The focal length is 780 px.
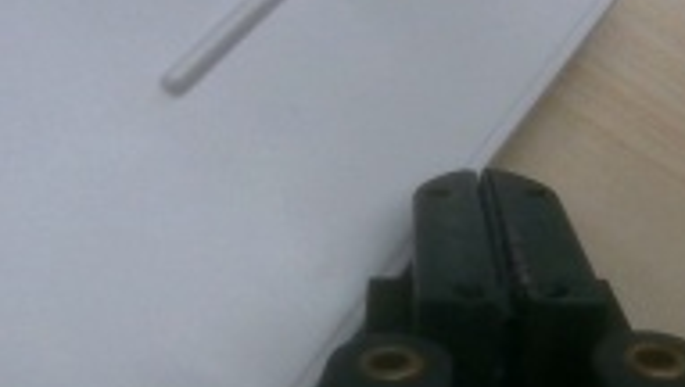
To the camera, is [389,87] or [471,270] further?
[389,87]

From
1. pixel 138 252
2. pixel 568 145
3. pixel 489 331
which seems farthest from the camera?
pixel 568 145

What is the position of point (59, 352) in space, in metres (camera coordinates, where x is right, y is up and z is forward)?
(-0.033, -0.019, 0.094)

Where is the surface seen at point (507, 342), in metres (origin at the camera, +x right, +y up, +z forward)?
(0.016, -0.014, 0.075)

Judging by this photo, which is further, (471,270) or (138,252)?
(138,252)

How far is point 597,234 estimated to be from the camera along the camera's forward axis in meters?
0.12

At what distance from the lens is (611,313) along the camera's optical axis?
73 mm

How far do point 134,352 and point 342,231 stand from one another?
0.03 metres

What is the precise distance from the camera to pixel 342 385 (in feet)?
0.22

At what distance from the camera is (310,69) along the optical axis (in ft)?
0.37

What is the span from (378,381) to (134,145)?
0.05 metres

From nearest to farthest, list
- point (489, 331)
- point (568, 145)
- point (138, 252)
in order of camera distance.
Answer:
point (489, 331) < point (138, 252) < point (568, 145)

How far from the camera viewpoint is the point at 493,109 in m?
0.11

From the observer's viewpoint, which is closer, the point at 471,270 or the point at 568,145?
the point at 471,270

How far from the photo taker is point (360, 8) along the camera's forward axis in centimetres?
11.7

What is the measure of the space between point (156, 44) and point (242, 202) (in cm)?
2.6

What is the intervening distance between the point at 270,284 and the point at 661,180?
69mm

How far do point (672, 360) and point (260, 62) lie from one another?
69 millimetres

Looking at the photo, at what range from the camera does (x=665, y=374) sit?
0.214 feet

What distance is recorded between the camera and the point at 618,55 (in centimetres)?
13.5

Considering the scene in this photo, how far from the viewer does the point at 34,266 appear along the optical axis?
0.319ft

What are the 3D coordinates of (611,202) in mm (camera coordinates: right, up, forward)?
(44, -1, 123)

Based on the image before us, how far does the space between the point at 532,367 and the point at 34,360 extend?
57 mm
